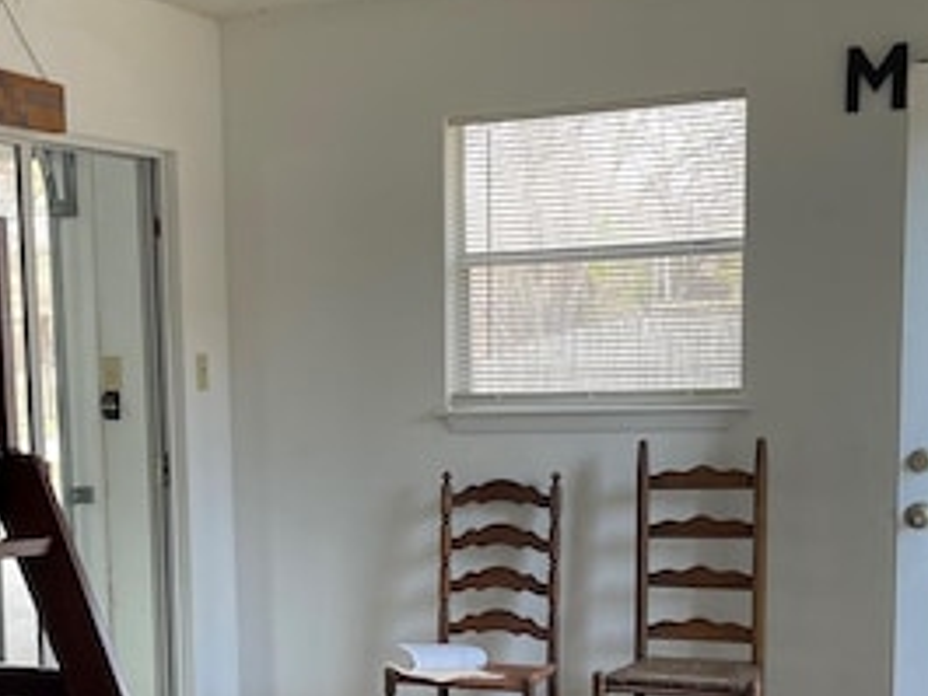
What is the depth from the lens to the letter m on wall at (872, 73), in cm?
434.0
